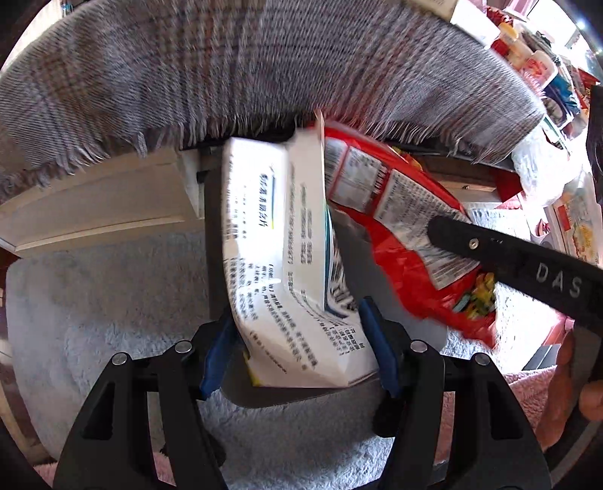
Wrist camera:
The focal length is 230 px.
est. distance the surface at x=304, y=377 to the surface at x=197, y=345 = 4 cm
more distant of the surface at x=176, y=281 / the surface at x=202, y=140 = the surface at x=176, y=281
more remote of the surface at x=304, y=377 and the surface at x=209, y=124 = the surface at x=209, y=124
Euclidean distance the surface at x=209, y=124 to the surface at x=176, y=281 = 29 cm
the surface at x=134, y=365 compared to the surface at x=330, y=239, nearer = the surface at x=134, y=365
